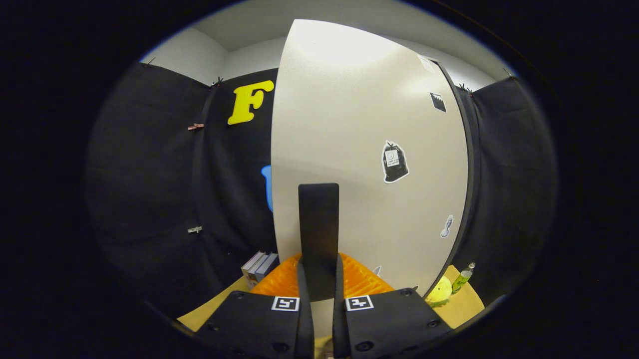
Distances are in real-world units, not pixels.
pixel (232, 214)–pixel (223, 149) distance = 39.1 cm
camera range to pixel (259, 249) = 75.2 cm
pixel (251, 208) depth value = 73.8 cm
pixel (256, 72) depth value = 67.3 cm
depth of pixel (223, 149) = 72.6 cm
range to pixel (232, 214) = 73.5 cm
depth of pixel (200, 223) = 70.6 cm
